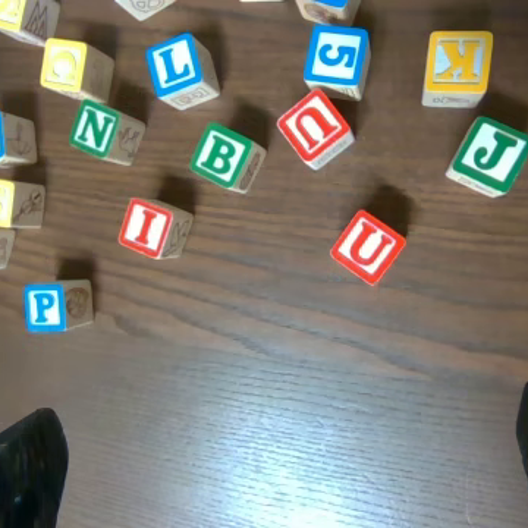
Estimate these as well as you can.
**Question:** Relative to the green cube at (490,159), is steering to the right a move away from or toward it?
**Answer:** Toward.

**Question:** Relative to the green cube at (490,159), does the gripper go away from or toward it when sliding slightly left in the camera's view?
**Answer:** Away from.

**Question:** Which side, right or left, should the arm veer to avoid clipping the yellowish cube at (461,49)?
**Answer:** Left.

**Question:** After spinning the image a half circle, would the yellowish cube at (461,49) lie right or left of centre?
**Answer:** Left.

